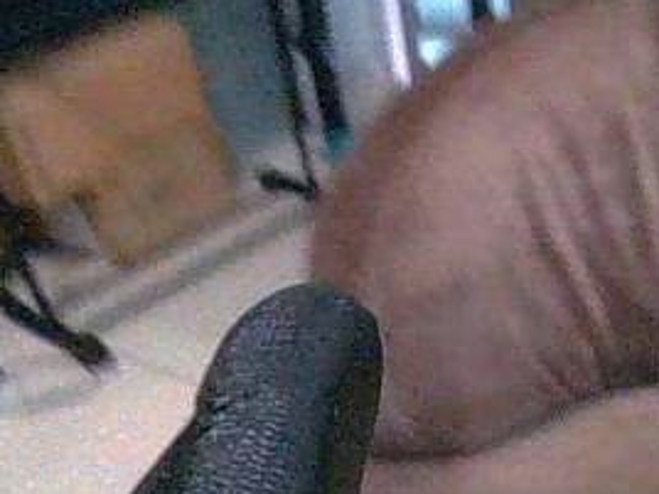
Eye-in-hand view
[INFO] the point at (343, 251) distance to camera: 785 millimetres
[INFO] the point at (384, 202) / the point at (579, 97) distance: 185 millimetres
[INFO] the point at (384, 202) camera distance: 780 millimetres
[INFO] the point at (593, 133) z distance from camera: 801 millimetres
